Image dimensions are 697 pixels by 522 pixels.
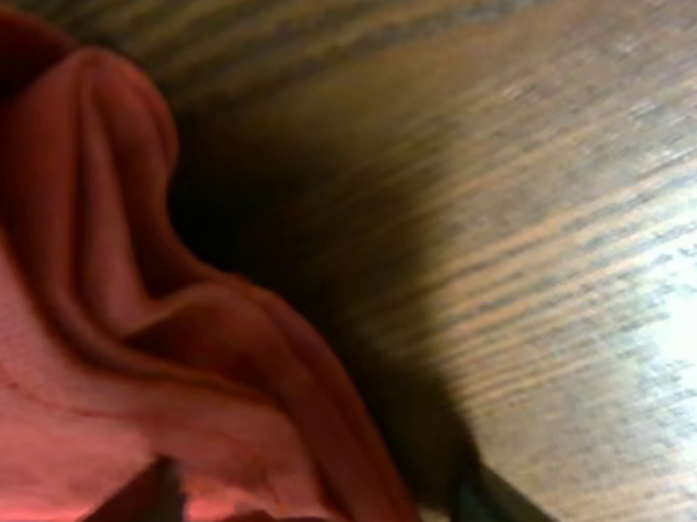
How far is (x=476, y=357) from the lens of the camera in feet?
0.286

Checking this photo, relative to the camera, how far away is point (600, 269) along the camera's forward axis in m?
0.080

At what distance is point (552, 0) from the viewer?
69mm

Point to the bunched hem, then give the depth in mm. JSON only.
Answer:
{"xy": [17, 316], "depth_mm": 61}

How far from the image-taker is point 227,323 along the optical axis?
77mm

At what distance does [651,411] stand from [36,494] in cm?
9.2

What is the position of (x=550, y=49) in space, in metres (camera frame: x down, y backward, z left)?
(-0.025, -0.071, -0.024)

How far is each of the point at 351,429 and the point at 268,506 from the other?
17 millimetres

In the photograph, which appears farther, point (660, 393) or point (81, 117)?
point (660, 393)

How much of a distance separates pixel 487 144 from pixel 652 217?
0.076 feet

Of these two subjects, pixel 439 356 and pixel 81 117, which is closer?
pixel 81 117

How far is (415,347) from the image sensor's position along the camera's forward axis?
8.8 centimetres

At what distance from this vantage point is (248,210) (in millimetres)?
83

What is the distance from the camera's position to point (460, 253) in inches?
3.22

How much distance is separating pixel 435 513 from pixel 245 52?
79 mm

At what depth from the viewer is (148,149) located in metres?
0.072

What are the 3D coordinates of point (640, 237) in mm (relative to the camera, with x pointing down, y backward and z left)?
(-3, -78, -38)
